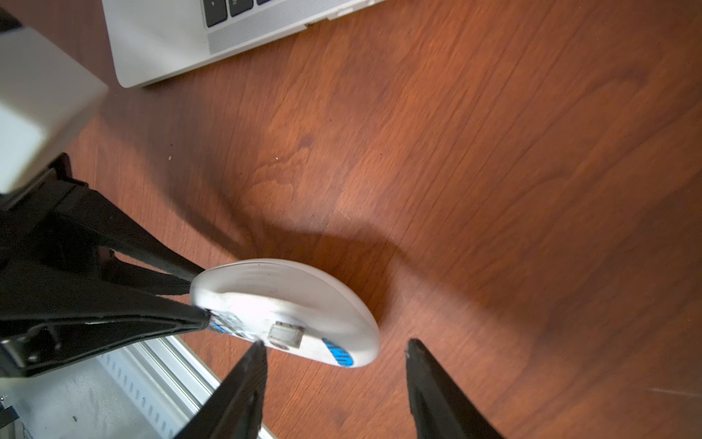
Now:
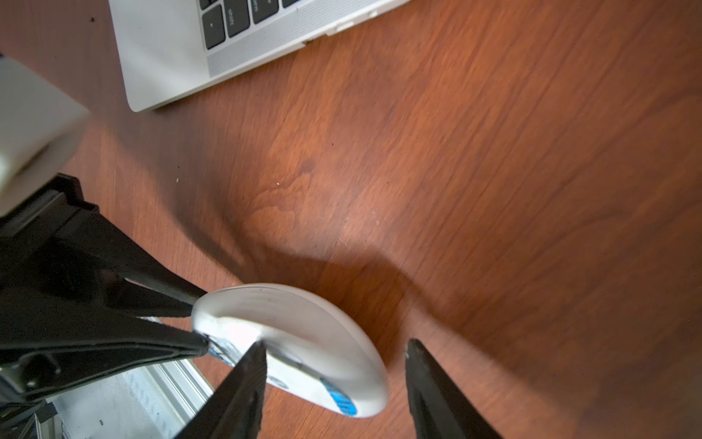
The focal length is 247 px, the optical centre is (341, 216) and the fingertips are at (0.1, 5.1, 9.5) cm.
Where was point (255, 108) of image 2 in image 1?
[255, 86]
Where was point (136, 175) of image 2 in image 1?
[122, 154]
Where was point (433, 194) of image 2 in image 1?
[420, 164]
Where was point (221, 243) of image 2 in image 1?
[216, 220]
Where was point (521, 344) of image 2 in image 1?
[491, 287]
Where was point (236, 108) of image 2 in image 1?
[235, 86]
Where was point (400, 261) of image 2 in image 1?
[391, 224]
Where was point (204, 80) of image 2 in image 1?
[203, 57]
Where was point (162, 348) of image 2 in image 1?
[165, 322]
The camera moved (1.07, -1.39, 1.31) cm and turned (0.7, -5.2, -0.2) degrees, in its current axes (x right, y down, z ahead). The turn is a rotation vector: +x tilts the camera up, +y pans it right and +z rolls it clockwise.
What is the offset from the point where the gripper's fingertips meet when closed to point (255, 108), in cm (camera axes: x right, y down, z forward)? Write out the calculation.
In image 1: (255, 86)
Lens distortion: small
With the camera's turn undone = (255, 86) rotated by (-0.7, 5.2, 0.2) degrees = (280, 93)
Shift in x = 280 - 255 = 25 px
Pixels from centre = 280 - 341 = -61 px
Depth = (focal length × move right - pixels from centre × move ahead) / shift = (247 × 1.07 - (-61) × 1.31) / 25 = (264.29 - (-79.91)) / 25 = 344.2 / 25 = 13.8 cm
Right of the camera ≈ -4.8 cm
Down from the camera ≈ -5.6 cm
From the fingertips = (right, down, depth) - fingertips = (-4.8, -5.6, 13.8) - (0.1, 5.1, 9.5) = (-4.9, -10.7, 4.3) cm
Between the fingers? no
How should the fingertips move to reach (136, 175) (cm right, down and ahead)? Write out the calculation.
In image 1: (122, 154)
Lens distortion: small
With the camera's turn undone = (122, 154) rotated by (-0.7, 5.2, 0.2) degrees = (160, 161)
Shift in x = 160 - 136 = 24 px
Pixels from centre = 160 - 341 = -181 px
Depth = (focal length × move right - pixels from centre × move ahead) / shift = (247 × 1.07 - (-181) × 1.31) / 24 = (264.29 - (-237.11)) / 24 = 501.4 / 24 = 20.9 cm
Right of the camera ≈ -17.4 cm
Down from the camera ≈ -3.2 cm
From the fingertips = (right, down, depth) - fingertips = (-17.4, -3.2, 20.9) - (0.1, 5.1, 9.5) = (-17.5, -8.3, 11.4) cm
Between the fingers? no
